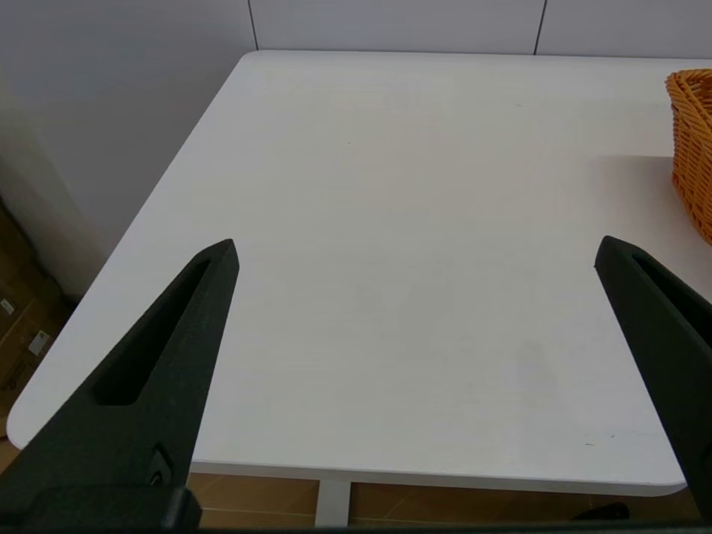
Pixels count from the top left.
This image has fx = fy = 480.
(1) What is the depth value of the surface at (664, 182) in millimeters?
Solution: Its depth is about 442 mm.
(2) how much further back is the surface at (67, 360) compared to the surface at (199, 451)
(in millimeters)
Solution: It's 45 mm deeper.
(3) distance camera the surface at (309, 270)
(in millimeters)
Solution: I'd estimate 373 mm.
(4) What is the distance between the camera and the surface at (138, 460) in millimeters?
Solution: It's about 70 mm away.
